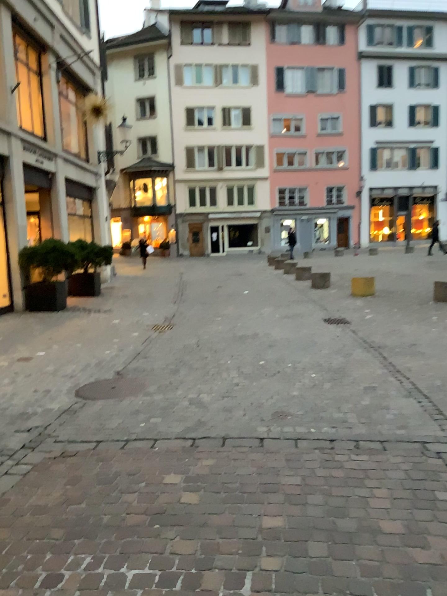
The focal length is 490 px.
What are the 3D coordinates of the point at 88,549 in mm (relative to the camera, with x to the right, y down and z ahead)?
(-593, 1141, 2184)

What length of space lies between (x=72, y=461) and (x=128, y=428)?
0.57 metres

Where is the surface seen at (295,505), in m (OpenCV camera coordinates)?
(0.36, 1.06, 2.44)

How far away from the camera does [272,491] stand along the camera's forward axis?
2590mm

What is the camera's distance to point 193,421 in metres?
3.65

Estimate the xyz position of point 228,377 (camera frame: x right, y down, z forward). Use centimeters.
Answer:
(5, 83, 475)

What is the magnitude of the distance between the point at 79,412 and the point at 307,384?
77.5 inches

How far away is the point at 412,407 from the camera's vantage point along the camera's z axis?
12.4 ft

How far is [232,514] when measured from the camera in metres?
2.38

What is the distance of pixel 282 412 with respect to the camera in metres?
3.74

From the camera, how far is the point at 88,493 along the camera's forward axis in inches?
105

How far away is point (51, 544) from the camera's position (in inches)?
88.0

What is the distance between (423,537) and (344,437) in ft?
3.54

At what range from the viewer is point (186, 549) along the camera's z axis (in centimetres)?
212

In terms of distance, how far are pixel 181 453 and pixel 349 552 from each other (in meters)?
1.29

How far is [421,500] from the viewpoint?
2.46 meters
